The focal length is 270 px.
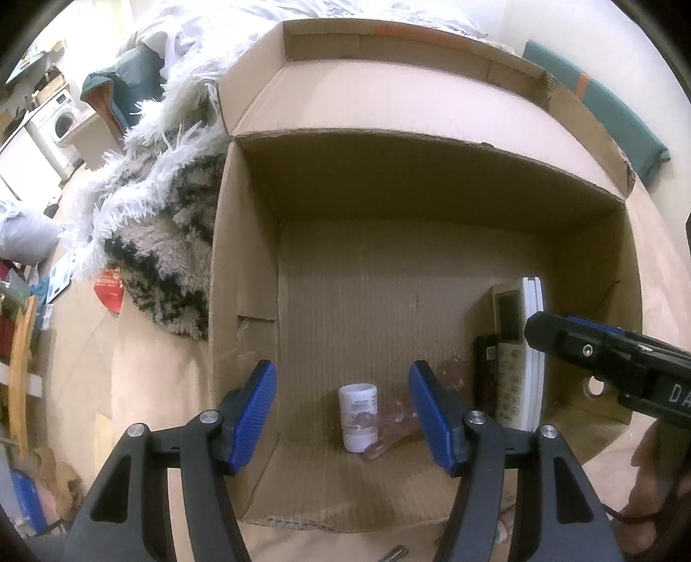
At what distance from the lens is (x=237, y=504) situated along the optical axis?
0.087 metres

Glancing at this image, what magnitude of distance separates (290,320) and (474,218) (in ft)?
0.548

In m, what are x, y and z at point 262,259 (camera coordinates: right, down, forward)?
(-0.049, -0.021, 0.157)

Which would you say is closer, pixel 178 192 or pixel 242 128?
pixel 242 128

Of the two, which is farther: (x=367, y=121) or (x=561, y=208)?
(x=561, y=208)

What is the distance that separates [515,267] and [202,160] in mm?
269

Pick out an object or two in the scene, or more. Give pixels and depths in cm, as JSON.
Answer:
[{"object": "box", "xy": [242, 277], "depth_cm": 12.3}, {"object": "pink comb", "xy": [391, 432], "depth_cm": 16.2}]

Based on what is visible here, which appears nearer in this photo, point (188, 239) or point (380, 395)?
point (188, 239)

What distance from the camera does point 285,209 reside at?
179mm

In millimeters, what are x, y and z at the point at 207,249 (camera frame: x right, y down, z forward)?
(-92, -30, 162)

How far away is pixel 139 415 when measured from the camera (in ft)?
0.574

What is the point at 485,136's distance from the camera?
0.108 m

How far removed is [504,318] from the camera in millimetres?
181

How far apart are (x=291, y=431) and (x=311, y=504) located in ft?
0.265

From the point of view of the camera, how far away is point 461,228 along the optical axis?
20.5cm

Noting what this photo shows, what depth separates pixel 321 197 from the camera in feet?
0.535

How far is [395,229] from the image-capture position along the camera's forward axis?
0.669 ft

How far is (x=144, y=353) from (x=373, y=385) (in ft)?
0.704
